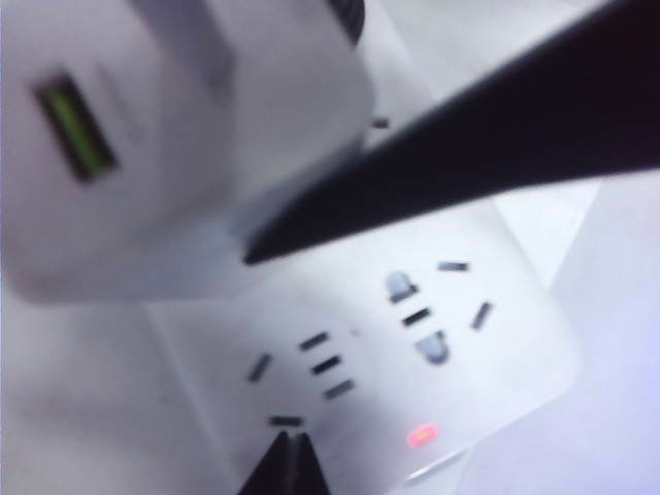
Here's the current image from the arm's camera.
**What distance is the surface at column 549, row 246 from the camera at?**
15.6 cm from the camera.

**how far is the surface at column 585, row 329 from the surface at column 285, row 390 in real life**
Somewhere around 9.8 cm.

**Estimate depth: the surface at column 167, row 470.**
Somewhere near 14.2 cm.

